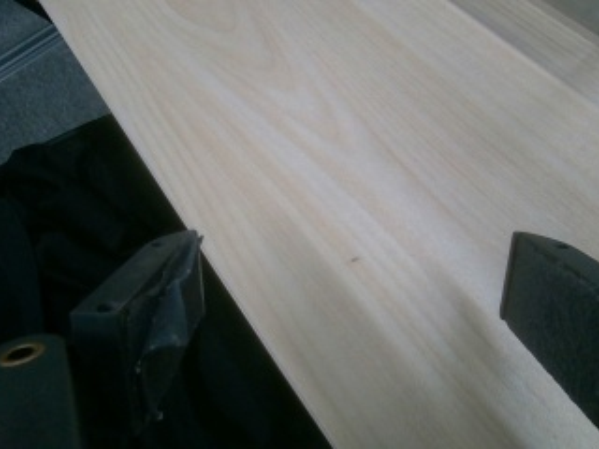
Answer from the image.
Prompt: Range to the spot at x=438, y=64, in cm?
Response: Depth: 15.2 centimeters.

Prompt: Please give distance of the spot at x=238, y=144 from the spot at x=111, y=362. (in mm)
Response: Around 104 millimeters, point to point.

